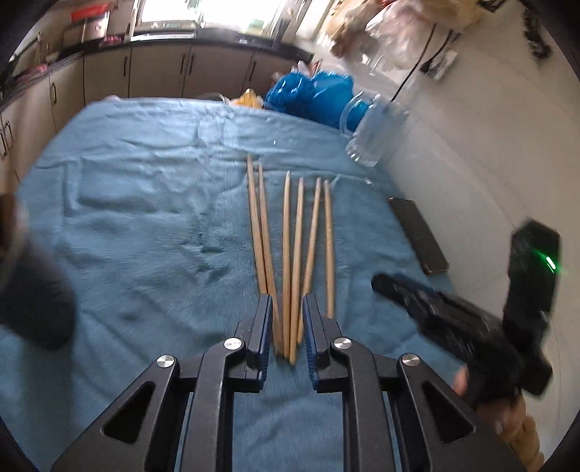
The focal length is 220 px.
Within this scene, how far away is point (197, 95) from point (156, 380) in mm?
1456

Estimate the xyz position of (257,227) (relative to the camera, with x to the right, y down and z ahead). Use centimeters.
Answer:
(-3.1, -1.7, 23.3)

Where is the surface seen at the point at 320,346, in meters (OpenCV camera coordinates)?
(0.012, 0.038, 0.076)

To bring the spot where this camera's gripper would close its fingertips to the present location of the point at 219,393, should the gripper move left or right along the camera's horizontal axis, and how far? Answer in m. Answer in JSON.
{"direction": "left", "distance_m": 0.019}

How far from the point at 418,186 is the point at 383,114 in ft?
0.795

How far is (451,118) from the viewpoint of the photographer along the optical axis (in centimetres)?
37.7

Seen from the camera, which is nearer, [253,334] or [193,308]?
[253,334]

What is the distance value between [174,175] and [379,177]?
1.267ft

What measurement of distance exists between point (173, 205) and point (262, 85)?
1267mm

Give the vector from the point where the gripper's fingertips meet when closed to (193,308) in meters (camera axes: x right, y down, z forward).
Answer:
(-0.077, 0.018, 0.033)

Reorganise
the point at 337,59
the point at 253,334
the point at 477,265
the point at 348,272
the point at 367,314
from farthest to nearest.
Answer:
1. the point at 337,59
2. the point at 477,265
3. the point at 348,272
4. the point at 367,314
5. the point at 253,334

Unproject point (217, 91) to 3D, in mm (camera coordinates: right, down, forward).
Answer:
(-424, -909, 1064)

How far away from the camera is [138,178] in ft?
0.701

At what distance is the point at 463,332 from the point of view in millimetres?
90

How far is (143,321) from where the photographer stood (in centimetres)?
14.0

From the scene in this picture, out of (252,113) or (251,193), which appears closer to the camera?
(251,193)

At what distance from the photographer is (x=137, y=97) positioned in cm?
91.1

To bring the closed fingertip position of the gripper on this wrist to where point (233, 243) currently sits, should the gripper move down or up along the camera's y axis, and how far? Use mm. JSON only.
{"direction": "up", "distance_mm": 34}

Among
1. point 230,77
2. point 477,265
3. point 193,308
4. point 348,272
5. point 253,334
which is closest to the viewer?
point 253,334

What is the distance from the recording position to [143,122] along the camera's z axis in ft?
0.908

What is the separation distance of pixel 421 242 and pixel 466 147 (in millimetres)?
290

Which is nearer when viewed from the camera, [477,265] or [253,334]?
[253,334]

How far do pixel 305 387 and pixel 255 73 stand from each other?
4.669 ft

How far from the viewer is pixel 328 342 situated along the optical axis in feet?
0.259

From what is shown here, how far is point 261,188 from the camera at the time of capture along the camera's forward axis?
270 millimetres

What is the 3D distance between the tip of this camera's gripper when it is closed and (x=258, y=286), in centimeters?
7.2

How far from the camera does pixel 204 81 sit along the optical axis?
98.4 centimetres
